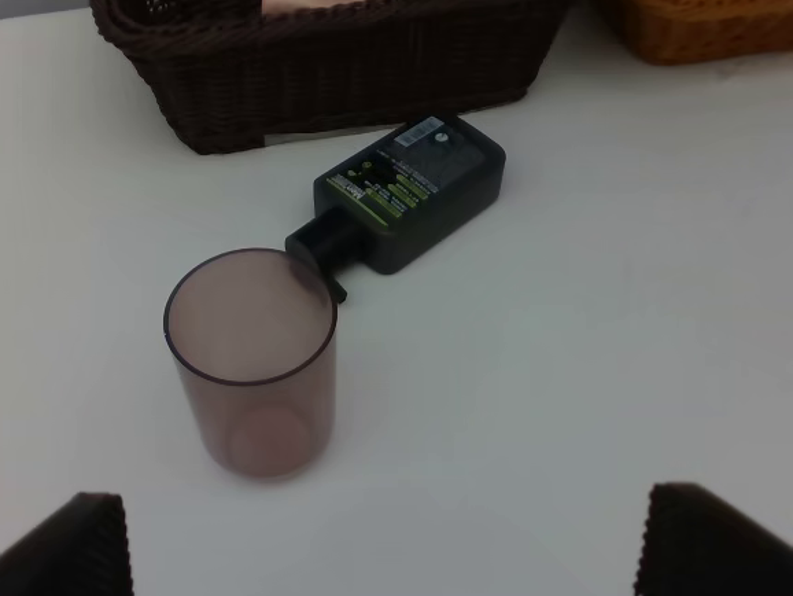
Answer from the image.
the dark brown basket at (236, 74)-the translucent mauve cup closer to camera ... The translucent mauve cup
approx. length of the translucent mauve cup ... 10.6 cm
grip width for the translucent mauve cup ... 6.3 cm
